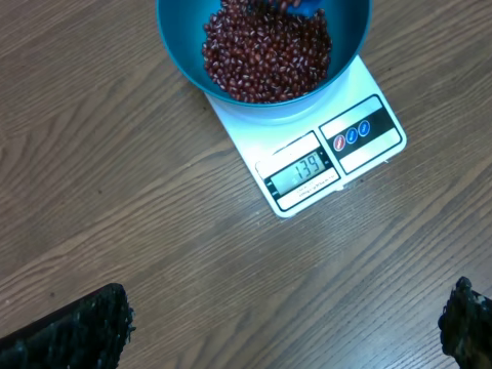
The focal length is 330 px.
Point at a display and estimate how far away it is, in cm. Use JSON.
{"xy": [309, 167], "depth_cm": 33.2}
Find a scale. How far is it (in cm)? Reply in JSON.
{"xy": [311, 142], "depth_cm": 33.1}
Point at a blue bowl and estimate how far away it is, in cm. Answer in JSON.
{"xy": [183, 14], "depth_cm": 28.8}
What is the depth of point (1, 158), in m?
0.353
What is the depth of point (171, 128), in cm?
35.3
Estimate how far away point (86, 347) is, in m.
0.079
